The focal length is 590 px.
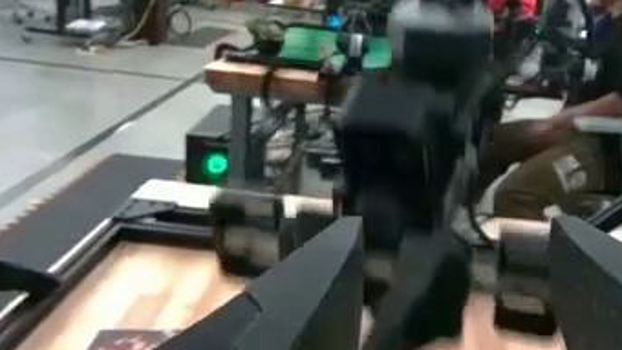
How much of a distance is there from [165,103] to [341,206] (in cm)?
411.3

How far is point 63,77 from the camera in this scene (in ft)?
15.25

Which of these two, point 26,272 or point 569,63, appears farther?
point 569,63

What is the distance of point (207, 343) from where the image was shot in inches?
2.53

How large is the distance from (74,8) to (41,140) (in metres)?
2.55

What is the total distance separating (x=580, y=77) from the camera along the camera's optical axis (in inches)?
58.98

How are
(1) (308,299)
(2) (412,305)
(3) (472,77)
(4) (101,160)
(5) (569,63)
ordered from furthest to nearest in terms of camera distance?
(4) (101,160) > (5) (569,63) > (3) (472,77) > (2) (412,305) > (1) (308,299)

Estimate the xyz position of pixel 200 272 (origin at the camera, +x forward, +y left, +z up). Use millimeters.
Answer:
(688, 118, -106)

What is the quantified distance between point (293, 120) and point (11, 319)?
2182 millimetres

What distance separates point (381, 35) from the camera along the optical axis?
6.337 feet

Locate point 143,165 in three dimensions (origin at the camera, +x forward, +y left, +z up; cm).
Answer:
(319.0, 82.9, 5.2)

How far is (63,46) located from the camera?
5506mm

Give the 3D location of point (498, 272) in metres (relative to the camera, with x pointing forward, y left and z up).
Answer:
(0.285, -0.093, -0.048)

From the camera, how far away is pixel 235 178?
197.5 centimetres

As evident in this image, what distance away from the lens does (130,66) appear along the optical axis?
16.801 feet

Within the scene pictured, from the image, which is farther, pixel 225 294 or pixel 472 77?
pixel 225 294

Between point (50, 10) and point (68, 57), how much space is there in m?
0.91

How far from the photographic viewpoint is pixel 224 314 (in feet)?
0.23

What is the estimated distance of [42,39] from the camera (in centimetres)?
562.6

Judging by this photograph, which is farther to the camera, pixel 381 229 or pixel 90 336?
pixel 90 336

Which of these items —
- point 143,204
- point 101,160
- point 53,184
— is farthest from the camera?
point 101,160

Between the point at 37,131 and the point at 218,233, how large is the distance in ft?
11.75

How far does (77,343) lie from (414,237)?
1.312ft
